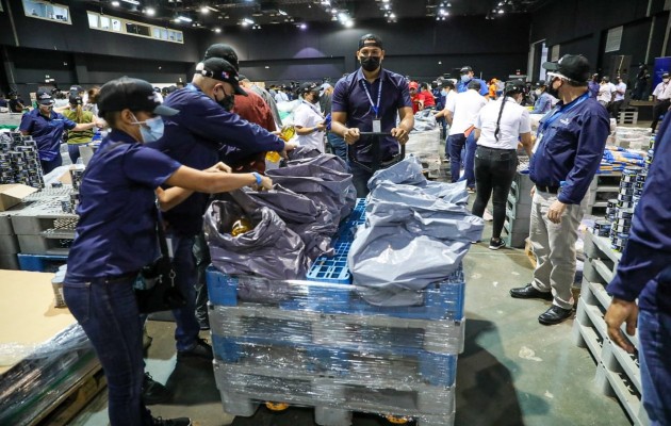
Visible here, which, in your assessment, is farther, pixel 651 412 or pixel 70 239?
pixel 70 239

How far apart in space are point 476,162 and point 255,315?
11.3 feet

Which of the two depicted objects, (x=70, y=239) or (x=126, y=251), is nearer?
(x=126, y=251)

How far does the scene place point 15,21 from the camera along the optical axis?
1455 centimetres

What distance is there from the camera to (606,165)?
13.6ft

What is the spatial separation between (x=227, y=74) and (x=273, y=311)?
1421 mm

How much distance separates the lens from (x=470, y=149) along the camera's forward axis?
6.21m

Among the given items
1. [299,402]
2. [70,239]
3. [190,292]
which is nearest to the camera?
[299,402]

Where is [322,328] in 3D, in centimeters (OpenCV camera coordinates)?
(-6, 53, 188)

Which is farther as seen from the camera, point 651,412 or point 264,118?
point 264,118

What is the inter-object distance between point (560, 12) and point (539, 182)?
19.7 m

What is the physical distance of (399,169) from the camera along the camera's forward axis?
235cm

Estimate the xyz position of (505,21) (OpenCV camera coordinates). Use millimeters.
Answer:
(9718, -10937, 23531)

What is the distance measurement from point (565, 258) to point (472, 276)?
3.46ft

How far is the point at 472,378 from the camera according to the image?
2.64 meters

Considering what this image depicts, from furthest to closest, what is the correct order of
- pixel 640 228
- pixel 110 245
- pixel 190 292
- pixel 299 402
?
pixel 190 292 > pixel 299 402 > pixel 110 245 > pixel 640 228

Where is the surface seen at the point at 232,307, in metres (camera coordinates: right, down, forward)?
(-0.48, 0.44, 1.94)

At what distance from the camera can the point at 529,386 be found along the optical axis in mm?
2553

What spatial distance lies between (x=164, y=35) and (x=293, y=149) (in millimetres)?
24897

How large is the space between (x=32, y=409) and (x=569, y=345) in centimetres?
339

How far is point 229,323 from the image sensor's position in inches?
77.3

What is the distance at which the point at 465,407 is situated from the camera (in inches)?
94.3

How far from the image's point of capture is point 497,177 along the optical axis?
443 centimetres
